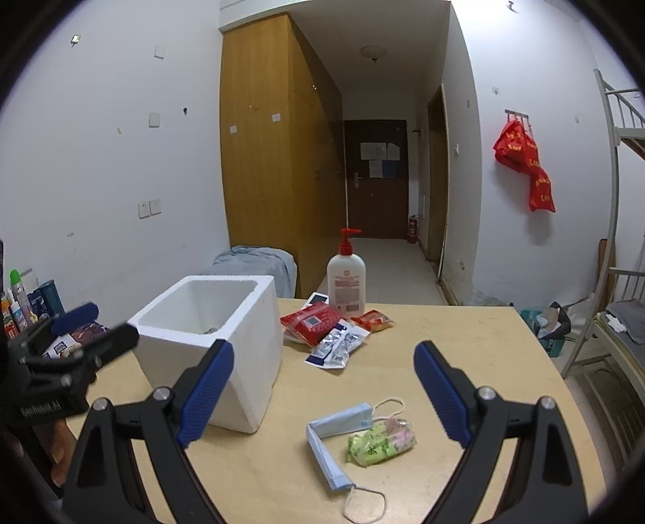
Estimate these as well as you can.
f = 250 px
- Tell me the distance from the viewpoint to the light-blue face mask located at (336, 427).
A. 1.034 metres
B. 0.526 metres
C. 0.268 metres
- C. 0.268 metres
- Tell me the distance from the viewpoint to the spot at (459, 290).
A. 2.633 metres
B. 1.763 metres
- B. 1.763 metres
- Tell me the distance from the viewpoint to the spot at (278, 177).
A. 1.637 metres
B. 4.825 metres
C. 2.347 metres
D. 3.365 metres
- A. 1.637 metres
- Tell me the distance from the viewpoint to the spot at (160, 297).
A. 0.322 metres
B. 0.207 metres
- A. 0.322 metres
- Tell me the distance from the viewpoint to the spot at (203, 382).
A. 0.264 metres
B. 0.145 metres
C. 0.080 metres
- C. 0.080 metres
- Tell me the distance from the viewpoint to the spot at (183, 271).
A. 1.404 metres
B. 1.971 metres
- A. 1.404 metres
